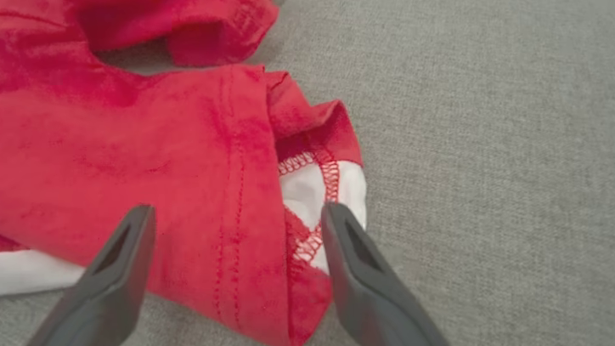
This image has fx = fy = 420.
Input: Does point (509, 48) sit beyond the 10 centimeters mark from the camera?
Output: Yep.
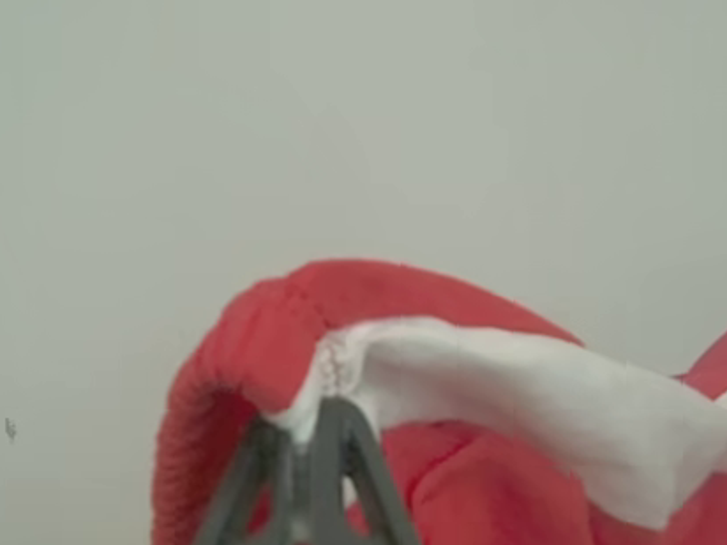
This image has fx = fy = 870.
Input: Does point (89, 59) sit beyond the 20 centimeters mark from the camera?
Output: Yep.
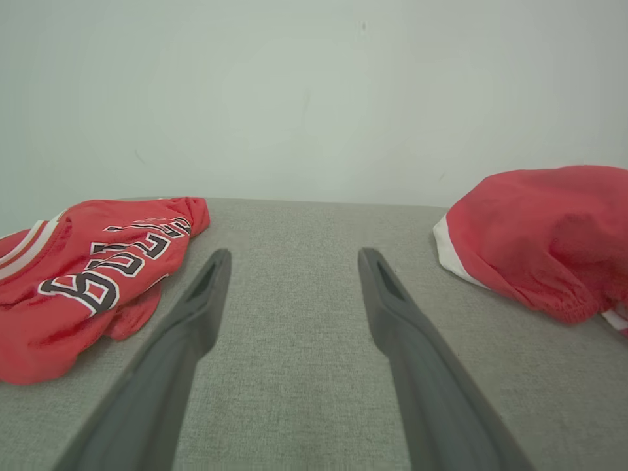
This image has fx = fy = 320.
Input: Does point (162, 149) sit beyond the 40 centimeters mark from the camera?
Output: Yep.
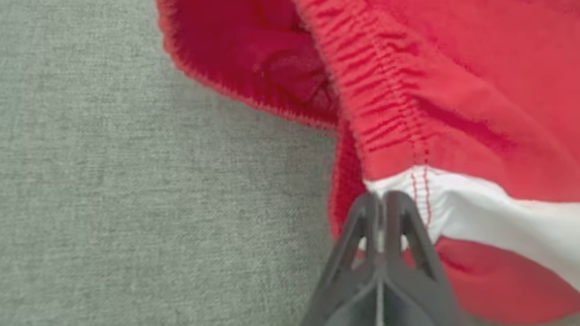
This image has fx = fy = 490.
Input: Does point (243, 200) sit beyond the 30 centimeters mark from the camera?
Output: Nope.
